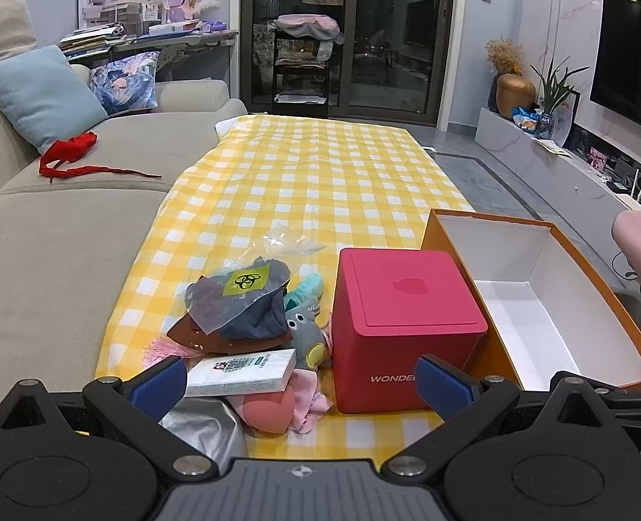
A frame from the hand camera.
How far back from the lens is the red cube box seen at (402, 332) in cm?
About 27.5 cm

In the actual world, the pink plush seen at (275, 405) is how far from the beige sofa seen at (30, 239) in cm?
About 58.9 cm

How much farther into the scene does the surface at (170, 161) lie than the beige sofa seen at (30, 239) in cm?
About 31.5 cm

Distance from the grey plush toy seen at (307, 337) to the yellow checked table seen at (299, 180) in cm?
About 47.2 cm

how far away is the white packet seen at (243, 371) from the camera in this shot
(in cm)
About 30.0 cm

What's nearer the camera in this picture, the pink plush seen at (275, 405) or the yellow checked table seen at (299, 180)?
The pink plush

